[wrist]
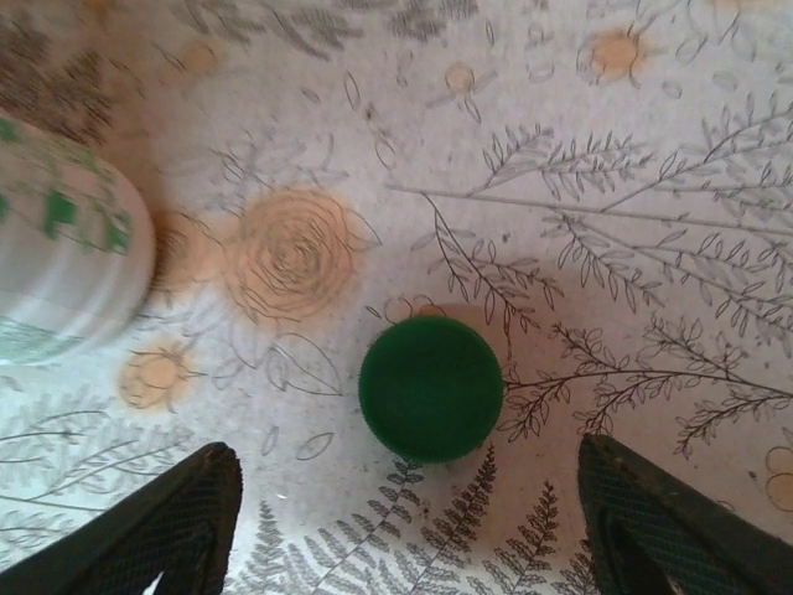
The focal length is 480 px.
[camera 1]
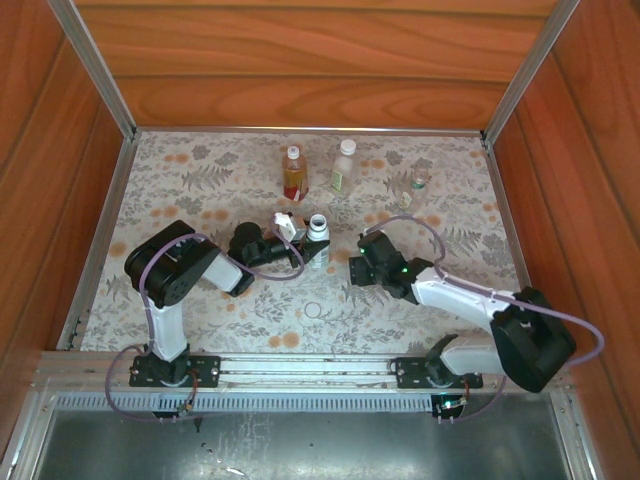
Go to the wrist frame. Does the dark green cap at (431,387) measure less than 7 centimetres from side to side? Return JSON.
{"result": true}
